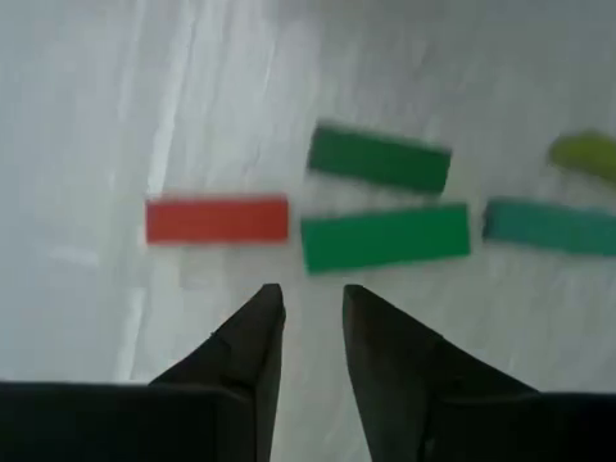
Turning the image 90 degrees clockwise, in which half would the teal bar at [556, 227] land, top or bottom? bottom
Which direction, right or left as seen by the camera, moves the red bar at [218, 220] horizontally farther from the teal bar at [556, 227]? left
